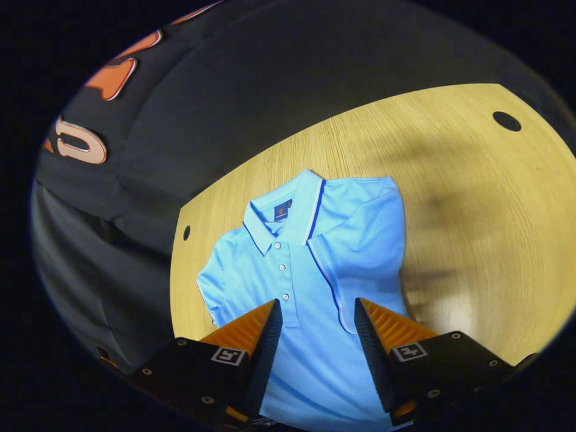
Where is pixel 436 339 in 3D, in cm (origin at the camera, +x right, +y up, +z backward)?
(7.1, -7.1, -5.4)

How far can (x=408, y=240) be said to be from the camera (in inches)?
6.80

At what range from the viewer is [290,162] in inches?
13.34

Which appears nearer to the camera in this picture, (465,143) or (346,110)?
(465,143)

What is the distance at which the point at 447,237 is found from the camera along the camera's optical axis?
0.477 ft

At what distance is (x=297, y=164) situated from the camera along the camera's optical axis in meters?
0.326

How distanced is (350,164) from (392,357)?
0.853ft

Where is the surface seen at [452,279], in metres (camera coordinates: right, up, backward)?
(0.159, -0.071, -0.127)

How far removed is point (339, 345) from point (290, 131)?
409mm

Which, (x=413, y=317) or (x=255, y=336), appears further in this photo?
(x=413, y=317)

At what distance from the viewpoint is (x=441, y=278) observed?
0.444 feet

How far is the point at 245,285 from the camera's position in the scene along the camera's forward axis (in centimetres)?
28.7

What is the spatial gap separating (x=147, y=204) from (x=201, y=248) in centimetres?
32.7

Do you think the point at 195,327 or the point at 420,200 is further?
the point at 195,327

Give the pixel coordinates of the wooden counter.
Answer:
(485,239)

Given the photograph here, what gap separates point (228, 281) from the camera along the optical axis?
313mm

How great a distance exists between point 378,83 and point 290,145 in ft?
0.710

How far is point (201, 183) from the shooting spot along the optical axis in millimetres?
526
